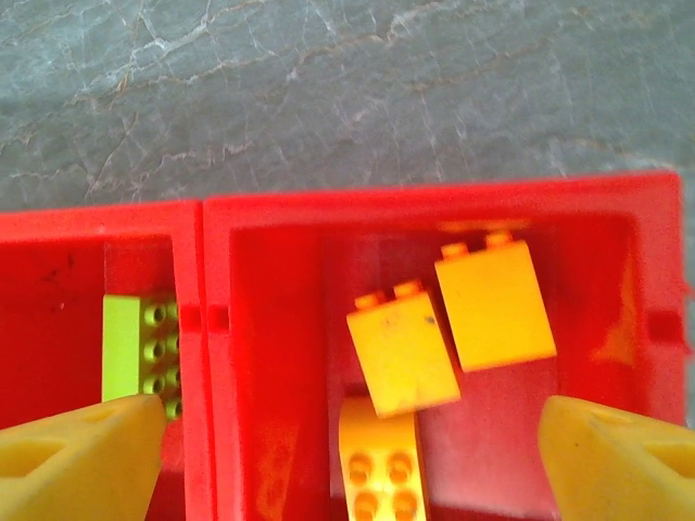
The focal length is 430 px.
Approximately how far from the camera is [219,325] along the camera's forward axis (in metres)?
0.120

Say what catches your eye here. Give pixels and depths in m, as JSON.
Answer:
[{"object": "containers", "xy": [436, 206], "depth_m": 0.106}, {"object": "table", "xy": [326, 88], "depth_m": 0.192}, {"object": "orange legos", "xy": [404, 350], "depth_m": 0.152}]

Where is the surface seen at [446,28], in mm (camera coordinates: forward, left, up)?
(178, -40, 96)

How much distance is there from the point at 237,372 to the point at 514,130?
14.1 cm

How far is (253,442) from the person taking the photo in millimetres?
128

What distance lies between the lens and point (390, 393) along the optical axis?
0.506 feet

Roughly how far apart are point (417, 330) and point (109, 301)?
5.24 inches

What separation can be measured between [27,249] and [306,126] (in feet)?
0.434

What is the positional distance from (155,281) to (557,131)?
0.651 feet

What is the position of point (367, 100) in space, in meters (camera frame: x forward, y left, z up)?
(0.187, -0.007, 0.069)

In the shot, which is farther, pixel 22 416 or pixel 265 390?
pixel 22 416

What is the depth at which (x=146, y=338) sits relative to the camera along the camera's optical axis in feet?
0.604

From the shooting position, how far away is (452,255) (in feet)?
0.492

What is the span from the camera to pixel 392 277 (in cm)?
18.5

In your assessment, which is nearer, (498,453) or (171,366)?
(498,453)

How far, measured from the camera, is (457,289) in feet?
0.482

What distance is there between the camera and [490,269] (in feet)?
0.472

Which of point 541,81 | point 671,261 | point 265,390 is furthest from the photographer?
point 541,81
